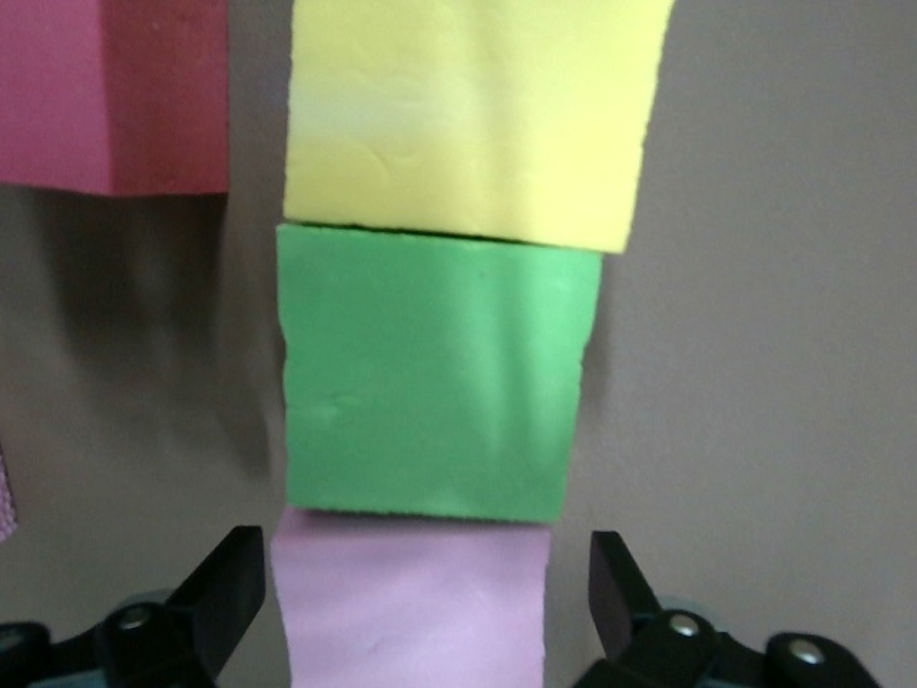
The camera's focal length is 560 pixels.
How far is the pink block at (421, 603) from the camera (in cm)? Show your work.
Actual size ≈ 5.8 cm
Endpoints: (280, 597), (543, 610)
Size in the image = sqrt((543 - 280)^2 + (610 - 597)^2) = 263 px
Distance = focal length * actual size / size in the image = 560 * 5.8 / 263 = 12.3 cm
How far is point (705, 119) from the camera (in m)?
0.153
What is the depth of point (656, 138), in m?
0.154
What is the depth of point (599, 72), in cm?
9.4
